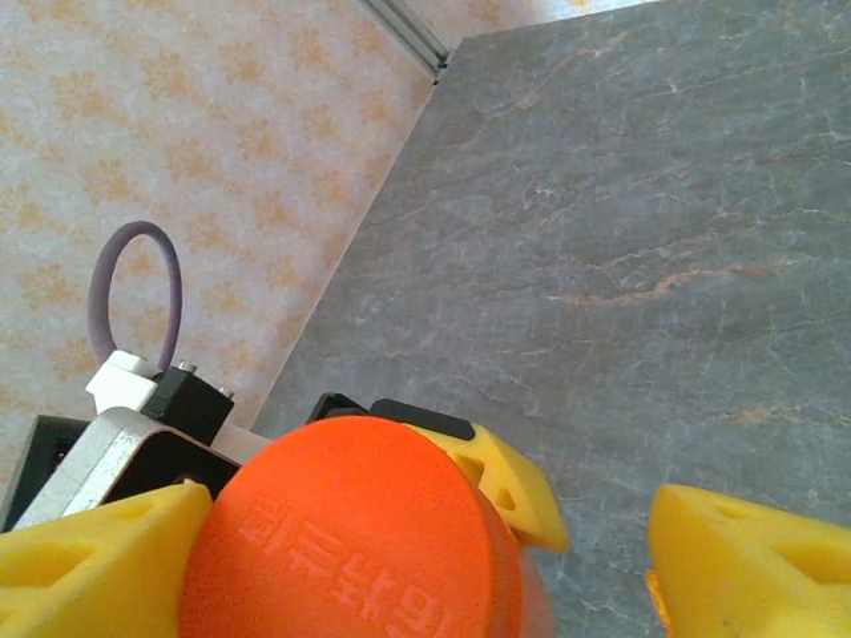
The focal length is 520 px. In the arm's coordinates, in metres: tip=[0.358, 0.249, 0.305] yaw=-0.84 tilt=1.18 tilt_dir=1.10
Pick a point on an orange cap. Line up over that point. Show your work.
Orange cap: pixel (353, 532)
Going straight down, the gripper lands at: (432, 510)
Offset right in the image ~ 0.000 m
Offset up in the image ~ -0.006 m
Image right, in the arm's axes = (cos(yaw), sin(yaw)) = (cos(-0.84), sin(-0.84)) = (0.667, -0.745)
Image up, in the arm's axes = (-sin(yaw), cos(yaw)) = (0.745, 0.667)
Move = offset right * image right + offset up * image up = 0.000 * (0.667, -0.745) + (-0.006) * (0.745, 0.667) = (-0.004, -0.004) m
New position = tip + move = (0.358, 0.249) + (-0.004, -0.004) = (0.354, 0.245) m
Length of the move = sqrt((-0.004)**2 + (-0.004)**2) = 0.006 m
Lined up before moving (within 0.02 m)? 0.006 < 0.02, so yes
